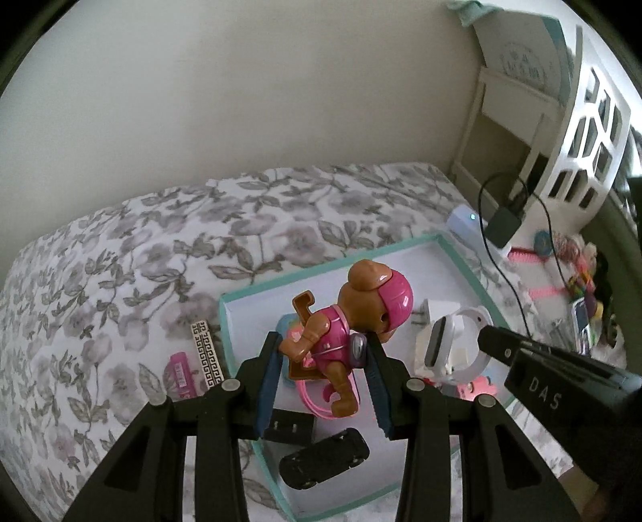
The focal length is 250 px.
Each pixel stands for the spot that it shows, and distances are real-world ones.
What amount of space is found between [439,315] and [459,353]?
48mm

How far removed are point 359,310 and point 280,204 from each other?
300mm

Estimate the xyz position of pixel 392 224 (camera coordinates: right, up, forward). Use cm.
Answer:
(10.8, 7.6, 35.2)

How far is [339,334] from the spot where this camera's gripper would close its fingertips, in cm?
1.9

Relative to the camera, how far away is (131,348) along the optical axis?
227mm

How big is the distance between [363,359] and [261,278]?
0.666 feet

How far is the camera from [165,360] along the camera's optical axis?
0.740 feet

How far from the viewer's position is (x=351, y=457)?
6.31 inches

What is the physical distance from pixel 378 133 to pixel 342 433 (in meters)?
0.54

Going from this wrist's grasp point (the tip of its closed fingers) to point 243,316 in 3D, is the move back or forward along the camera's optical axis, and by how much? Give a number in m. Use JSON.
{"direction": "forward", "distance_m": 0.130}

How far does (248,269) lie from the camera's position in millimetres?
303

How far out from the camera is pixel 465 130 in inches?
18.04

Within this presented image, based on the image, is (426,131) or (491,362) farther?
(426,131)

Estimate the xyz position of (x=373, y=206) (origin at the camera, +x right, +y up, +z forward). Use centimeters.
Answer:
(8.7, 11.3, 38.4)

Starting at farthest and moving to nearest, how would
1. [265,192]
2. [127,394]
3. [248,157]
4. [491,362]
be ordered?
1. [248,157]
2. [265,192]
3. [491,362]
4. [127,394]

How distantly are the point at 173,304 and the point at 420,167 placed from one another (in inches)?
21.20

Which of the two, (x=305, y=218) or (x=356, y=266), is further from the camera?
(x=305, y=218)

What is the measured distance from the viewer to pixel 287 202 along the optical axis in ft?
1.25

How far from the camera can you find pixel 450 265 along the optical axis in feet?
1.01

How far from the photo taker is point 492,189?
45.2 cm

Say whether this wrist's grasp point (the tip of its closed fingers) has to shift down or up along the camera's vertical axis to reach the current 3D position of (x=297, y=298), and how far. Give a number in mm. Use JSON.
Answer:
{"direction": "up", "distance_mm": 22}

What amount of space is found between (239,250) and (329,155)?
1.031 feet

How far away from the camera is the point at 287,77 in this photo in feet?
1.12

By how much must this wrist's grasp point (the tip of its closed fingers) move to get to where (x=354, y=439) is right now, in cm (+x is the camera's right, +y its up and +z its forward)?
(2.9, -10.0, 4.0)

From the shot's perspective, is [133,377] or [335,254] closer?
[133,377]

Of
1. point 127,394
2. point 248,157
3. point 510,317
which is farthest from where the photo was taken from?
point 248,157

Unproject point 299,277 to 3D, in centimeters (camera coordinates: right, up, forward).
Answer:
(-2.2, -0.2, 27.0)
